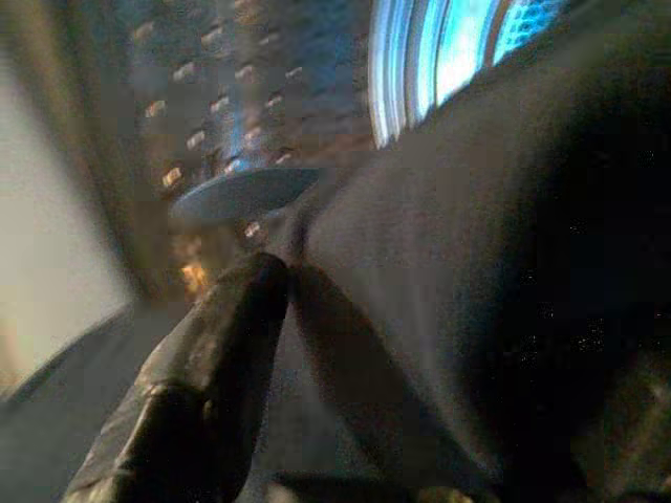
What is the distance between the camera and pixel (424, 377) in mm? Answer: About 76 millimeters
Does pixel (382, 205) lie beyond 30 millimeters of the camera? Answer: Yes
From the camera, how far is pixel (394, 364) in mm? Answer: About 82 millimeters
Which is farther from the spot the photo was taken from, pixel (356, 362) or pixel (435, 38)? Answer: Pixel (435, 38)
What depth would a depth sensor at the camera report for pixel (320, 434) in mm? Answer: About 97 millimeters
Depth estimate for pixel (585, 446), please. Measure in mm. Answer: About 68 millimeters
